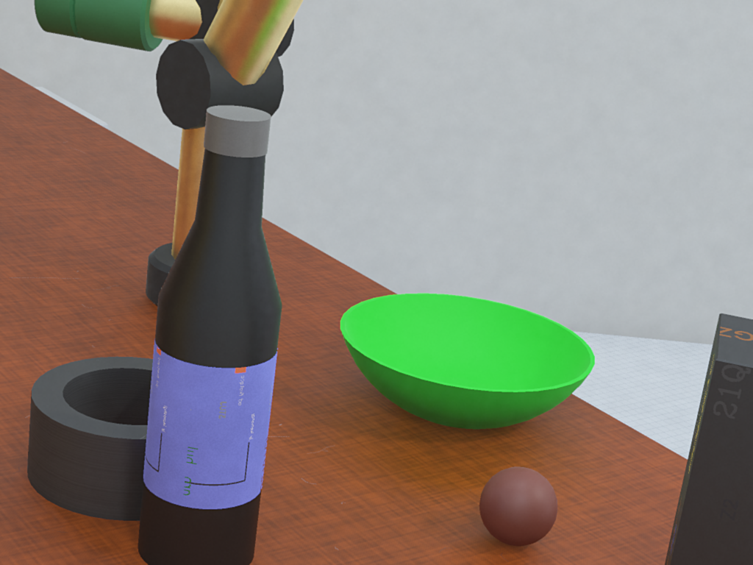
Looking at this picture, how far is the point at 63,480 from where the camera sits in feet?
2.498

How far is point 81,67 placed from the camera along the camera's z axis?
3378mm

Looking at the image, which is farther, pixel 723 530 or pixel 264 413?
pixel 264 413

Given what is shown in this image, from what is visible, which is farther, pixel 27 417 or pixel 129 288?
pixel 129 288

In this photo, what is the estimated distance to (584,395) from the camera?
10.796 ft

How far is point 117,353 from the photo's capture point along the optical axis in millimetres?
972

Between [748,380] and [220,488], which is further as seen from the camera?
[220,488]

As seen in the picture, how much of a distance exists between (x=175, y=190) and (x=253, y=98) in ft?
1.158

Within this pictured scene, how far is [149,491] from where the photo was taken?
71.4 centimetres

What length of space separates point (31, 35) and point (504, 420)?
105.62 inches

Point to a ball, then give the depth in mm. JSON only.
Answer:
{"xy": [518, 506], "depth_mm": 768}

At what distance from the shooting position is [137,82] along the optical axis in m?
3.399

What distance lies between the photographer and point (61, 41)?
335.5 centimetres

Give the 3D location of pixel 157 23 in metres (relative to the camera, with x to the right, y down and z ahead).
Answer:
(-0.180, -0.213, 1.185)

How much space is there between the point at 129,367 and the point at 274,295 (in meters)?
0.176

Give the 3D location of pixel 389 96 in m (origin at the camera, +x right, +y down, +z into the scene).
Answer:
(0.031, -0.447, 3.450)

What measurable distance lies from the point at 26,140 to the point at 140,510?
0.779m

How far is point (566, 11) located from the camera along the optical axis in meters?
3.410
